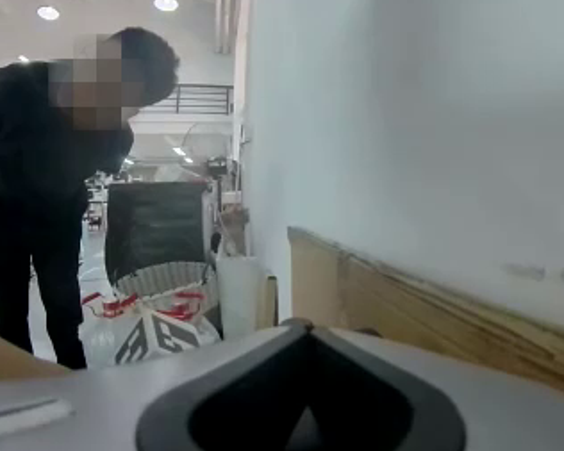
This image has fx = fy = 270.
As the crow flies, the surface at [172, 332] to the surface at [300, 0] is 29.8 in.
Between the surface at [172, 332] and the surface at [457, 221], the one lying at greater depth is the surface at [172, 332].
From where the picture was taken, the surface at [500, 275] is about 5.9 in away.
